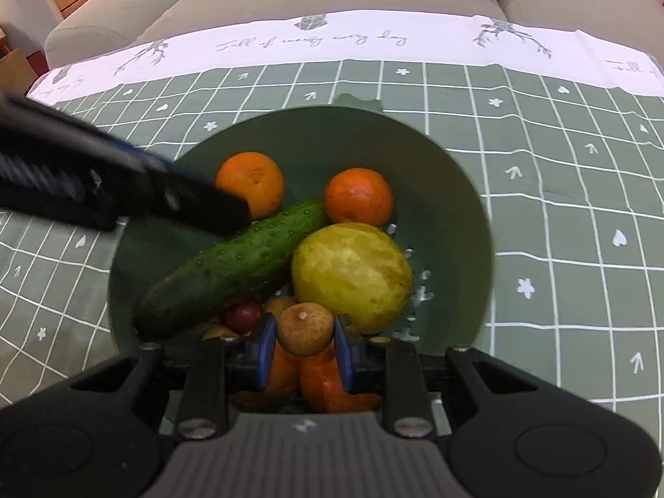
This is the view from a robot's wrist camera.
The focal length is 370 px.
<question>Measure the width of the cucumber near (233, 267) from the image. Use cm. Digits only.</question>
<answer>4</answer>
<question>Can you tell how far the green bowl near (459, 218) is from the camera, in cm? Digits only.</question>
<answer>18</answer>
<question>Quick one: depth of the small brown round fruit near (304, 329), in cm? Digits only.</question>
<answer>14</answer>
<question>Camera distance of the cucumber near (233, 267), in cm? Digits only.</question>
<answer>20</answer>
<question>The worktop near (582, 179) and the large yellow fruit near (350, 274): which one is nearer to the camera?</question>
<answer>large yellow fruit</answer>
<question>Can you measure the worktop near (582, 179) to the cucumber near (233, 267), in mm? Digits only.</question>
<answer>287</answer>
